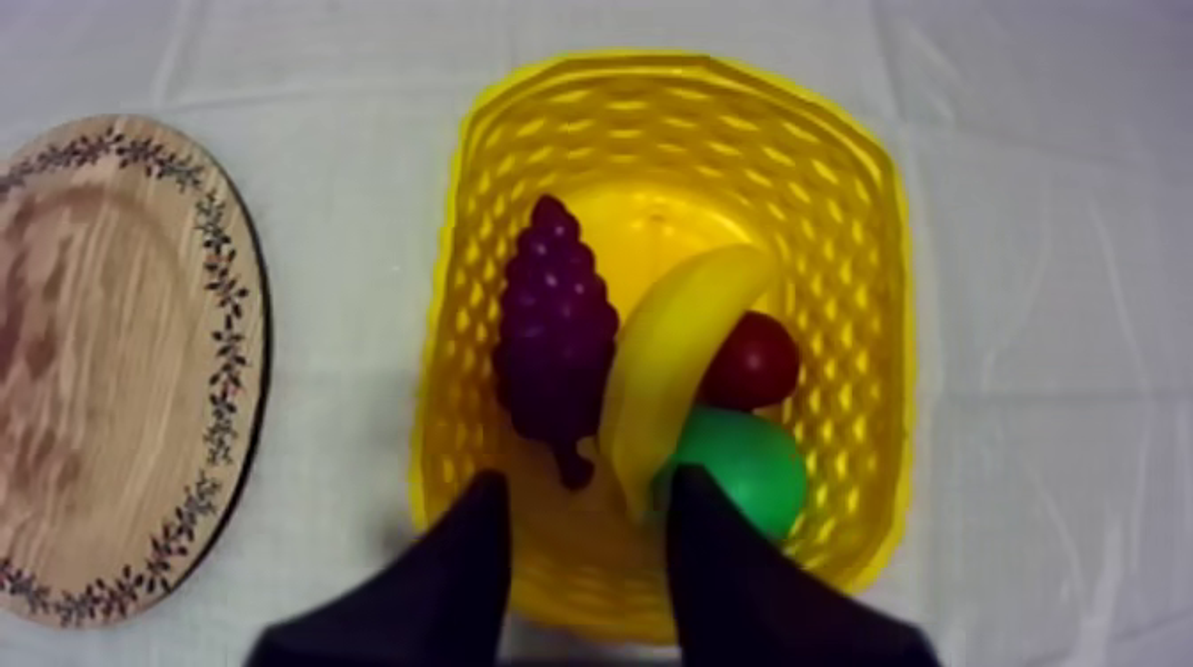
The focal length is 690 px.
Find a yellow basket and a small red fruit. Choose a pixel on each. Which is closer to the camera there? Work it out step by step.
Yellow basket: at (698, 158), depth ~ 32.4 cm
Small red fruit: at (751, 373), depth ~ 28.1 cm
Depths: 28.1 < 32.4
Closer to the camera: small red fruit
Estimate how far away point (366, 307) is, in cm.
32.6
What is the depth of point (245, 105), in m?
0.341
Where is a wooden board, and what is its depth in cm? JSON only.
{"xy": [134, 318], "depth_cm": 30.8}
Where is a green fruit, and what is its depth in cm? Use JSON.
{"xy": [748, 453], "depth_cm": 27.3}
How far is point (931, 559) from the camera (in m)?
0.327
